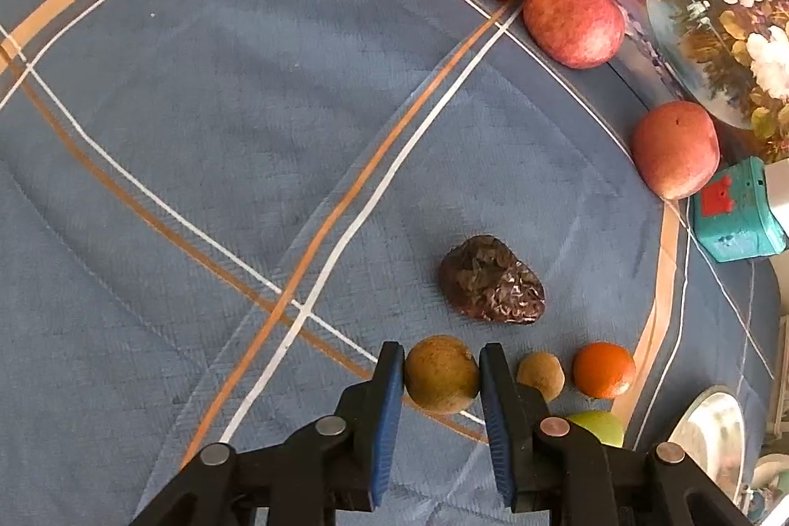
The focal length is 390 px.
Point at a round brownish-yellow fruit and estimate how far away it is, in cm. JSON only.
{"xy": [442, 372], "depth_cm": 10.1}
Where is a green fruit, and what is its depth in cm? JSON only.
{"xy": [603, 425], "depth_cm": 16.7}
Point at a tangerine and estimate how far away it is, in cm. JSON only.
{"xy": [603, 365], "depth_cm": 18.3}
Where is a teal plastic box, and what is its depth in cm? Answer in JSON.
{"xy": [735, 224], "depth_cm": 26.7}
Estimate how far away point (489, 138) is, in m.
0.20
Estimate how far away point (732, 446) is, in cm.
25.9
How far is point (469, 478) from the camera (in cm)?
16.2
